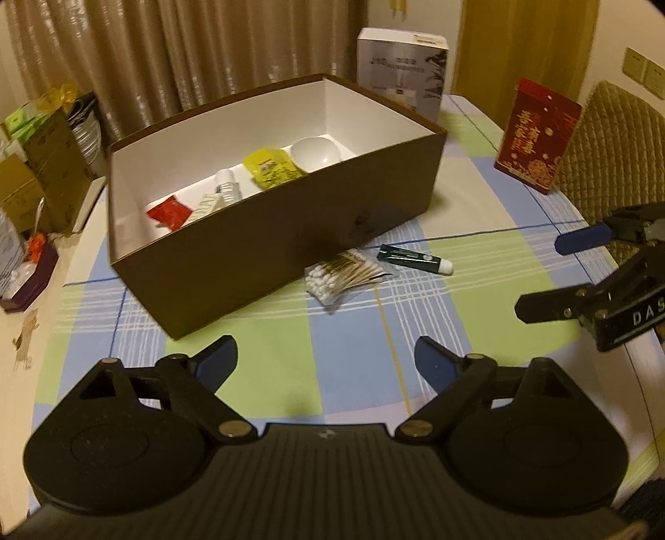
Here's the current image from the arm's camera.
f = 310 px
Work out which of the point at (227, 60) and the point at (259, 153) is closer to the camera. The point at (259, 153).
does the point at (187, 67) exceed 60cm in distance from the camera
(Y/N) Y.
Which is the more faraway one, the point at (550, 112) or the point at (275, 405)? The point at (550, 112).
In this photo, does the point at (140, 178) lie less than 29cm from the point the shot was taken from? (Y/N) N.
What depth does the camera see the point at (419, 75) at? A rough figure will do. ~39cm.
